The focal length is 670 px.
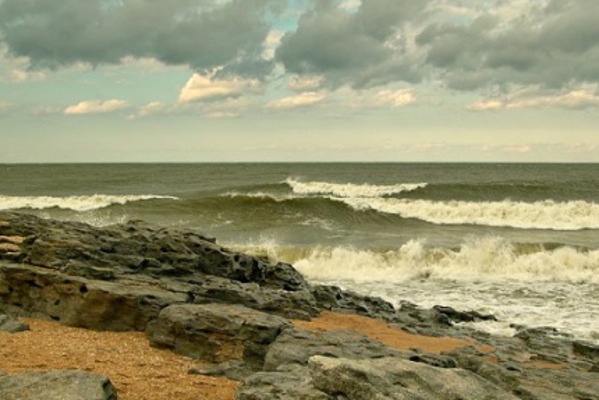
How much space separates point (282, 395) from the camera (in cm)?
650

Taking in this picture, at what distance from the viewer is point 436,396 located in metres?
5.84

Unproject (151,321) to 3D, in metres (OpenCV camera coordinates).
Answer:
(-2.25, 1.86, 10.35)

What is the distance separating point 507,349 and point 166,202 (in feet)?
111

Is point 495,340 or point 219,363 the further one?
point 495,340

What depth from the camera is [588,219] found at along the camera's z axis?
34.0m

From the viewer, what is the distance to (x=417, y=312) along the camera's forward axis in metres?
14.3

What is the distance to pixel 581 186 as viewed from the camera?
56.7 m

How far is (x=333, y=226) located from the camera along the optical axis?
34257 millimetres

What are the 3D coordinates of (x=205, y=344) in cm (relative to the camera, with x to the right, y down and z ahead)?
(-131, 204, 946)

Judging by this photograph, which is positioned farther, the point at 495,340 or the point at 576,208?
the point at 576,208

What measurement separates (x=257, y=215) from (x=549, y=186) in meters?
28.5

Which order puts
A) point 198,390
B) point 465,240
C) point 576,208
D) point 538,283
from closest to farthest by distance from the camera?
point 198,390 < point 538,283 < point 465,240 < point 576,208

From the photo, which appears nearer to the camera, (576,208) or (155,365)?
(155,365)

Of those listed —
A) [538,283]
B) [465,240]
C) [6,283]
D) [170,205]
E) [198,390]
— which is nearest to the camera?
[198,390]

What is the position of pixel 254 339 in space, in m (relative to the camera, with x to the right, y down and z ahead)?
(-0.62, 1.94, 9.30)

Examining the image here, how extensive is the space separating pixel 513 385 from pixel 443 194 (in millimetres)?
42681

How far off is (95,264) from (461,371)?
315 inches

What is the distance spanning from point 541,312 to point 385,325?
5023 mm

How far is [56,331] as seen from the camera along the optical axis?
34.2 feet

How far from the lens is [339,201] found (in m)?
40.4

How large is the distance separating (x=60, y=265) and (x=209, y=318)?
3997mm

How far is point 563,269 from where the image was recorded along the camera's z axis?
67.7 feet
